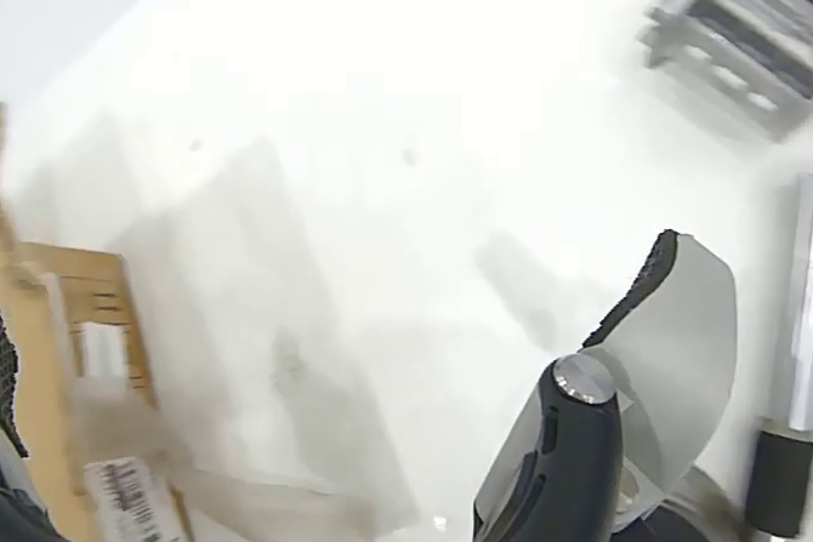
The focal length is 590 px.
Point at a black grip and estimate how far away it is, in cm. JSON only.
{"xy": [785, 460], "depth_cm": 18.3}
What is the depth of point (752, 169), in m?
0.216
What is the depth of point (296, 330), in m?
0.330
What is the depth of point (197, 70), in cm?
40.7
